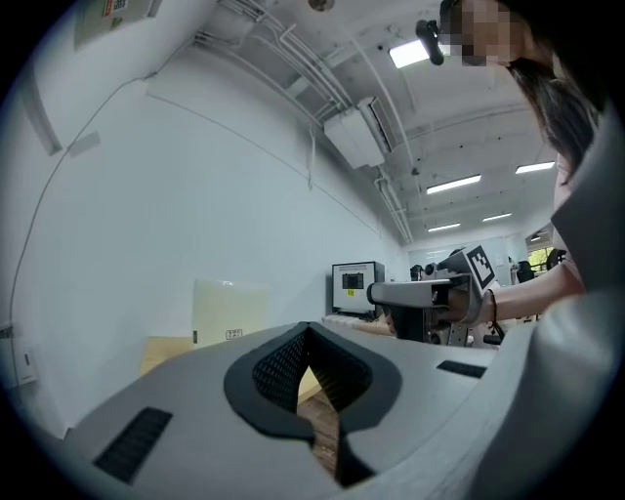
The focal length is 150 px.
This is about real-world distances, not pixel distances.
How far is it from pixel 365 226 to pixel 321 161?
1394 mm

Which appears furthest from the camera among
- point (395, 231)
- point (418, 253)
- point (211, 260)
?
point (418, 253)

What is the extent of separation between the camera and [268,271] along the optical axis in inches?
38.80

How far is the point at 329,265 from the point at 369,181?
2711mm

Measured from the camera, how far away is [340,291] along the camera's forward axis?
51.03 inches

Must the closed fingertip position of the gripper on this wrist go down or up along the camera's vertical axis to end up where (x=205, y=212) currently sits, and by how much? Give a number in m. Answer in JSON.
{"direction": "up", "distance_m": 0.262}

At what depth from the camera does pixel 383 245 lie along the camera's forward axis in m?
3.369

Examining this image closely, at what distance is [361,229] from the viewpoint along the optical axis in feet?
8.024

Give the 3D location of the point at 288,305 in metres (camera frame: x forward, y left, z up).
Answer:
(1.071, 0.182, -0.426)

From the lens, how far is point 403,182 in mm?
3490

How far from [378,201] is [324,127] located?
104.01 inches

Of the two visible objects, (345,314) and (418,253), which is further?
(418,253)

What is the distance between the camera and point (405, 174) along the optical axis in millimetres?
3123

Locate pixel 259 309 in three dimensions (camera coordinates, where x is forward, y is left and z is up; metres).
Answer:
(0.438, 0.171, -0.192)

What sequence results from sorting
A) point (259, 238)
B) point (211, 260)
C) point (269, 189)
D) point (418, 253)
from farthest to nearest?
point (418, 253)
point (269, 189)
point (259, 238)
point (211, 260)

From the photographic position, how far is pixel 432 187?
247.8 centimetres

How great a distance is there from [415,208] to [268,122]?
207.10 inches

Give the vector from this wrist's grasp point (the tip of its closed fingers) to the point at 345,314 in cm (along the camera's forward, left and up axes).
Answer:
(118.4, -29.7, -56.3)

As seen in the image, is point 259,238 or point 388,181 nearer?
point 259,238

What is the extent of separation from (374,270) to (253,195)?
109.1 centimetres

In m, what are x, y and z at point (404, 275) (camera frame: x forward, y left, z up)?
(5.323, -3.712, -1.074)

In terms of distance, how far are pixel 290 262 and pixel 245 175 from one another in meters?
0.734

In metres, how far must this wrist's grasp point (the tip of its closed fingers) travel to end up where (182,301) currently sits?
0.818

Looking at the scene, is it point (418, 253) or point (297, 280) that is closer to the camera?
point (297, 280)

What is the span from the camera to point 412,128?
1.800m

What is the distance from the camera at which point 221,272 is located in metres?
0.747

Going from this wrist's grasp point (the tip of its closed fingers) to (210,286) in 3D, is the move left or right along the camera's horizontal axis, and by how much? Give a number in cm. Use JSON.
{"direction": "left", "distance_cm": 28.2}
